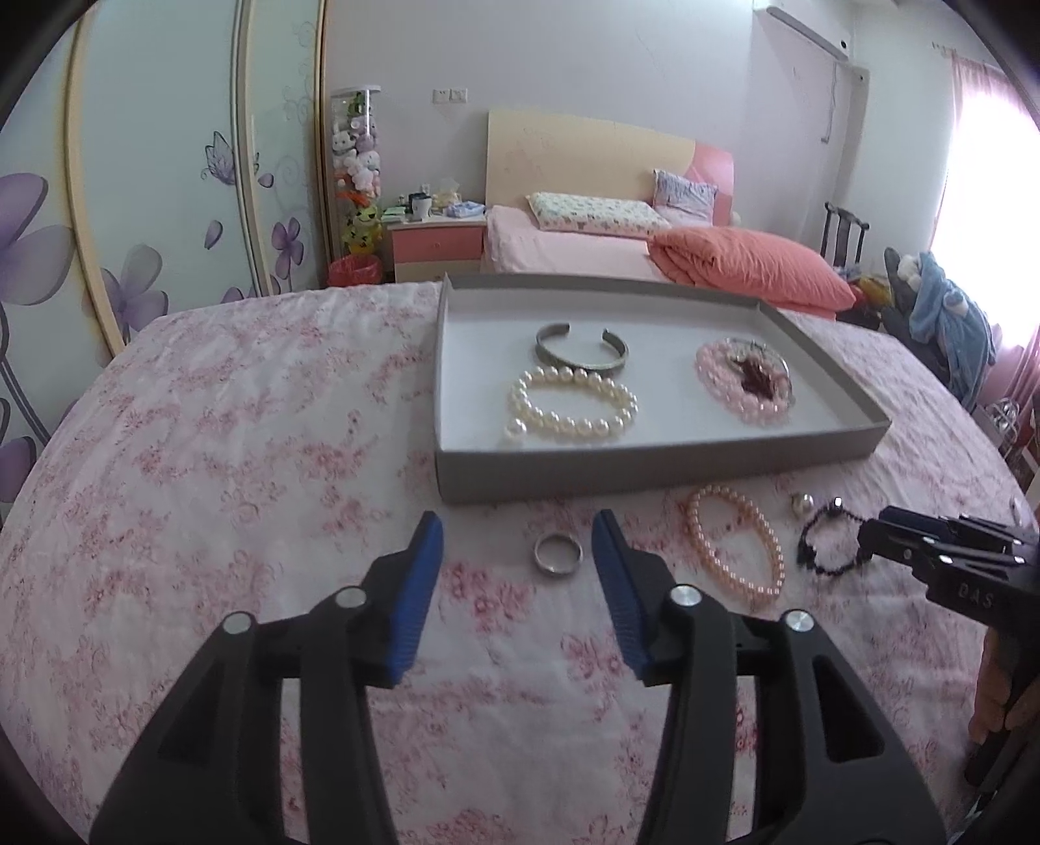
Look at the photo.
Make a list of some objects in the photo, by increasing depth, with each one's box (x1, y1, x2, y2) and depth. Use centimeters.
pink pearl bracelet: [685, 485, 785, 600]; 18.7 cm
white pearl bracelet: [505, 367, 638, 439]; 22.4 cm
silver ring: [535, 323, 629, 377]; 27.0 cm
pink pearl bracelet: [696, 339, 794, 425]; 27.4 cm
white gray box: [435, 275, 890, 504]; 31.0 cm
red pillow: [648, 227, 855, 317]; 103.2 cm
white patterned pillow: [527, 192, 670, 239]; 159.7 cm
pink nightstand: [387, 216, 486, 282]; 173.3 cm
white patterned pillow: [653, 169, 718, 227]; 182.1 cm

